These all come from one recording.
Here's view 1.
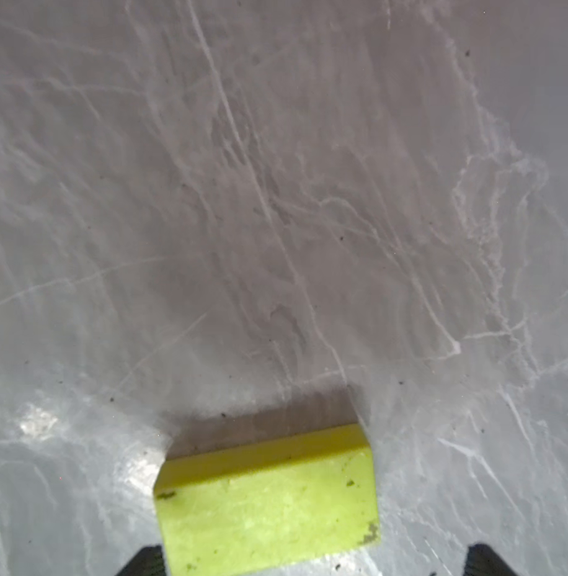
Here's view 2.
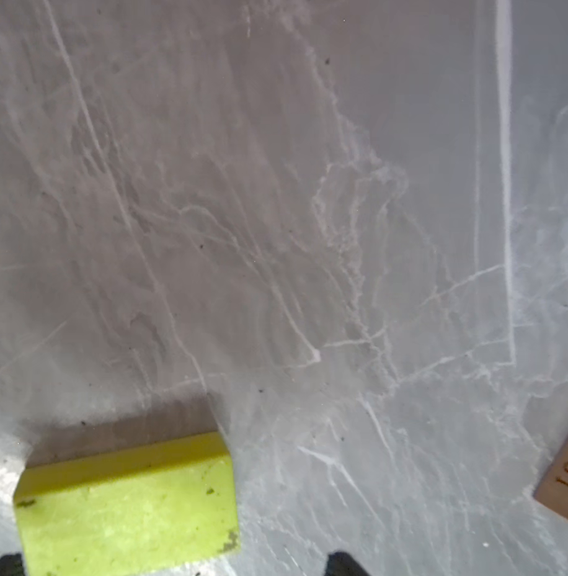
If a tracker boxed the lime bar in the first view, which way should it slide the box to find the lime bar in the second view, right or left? left
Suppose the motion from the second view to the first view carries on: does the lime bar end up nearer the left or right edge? right
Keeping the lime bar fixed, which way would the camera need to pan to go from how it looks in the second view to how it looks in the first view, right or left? left
